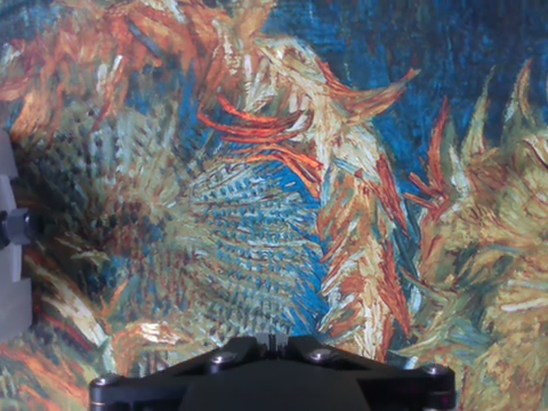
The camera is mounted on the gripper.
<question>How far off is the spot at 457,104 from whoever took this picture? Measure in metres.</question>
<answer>0.429 m</answer>
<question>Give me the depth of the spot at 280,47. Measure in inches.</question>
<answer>17.0 in</answer>
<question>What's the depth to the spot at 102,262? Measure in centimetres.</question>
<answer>43.1 cm</answer>
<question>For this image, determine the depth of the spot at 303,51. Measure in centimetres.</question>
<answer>43.1 cm</answer>
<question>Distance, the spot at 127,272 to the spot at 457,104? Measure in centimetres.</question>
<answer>30.8 cm</answer>
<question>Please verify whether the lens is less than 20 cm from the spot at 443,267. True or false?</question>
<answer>False</answer>
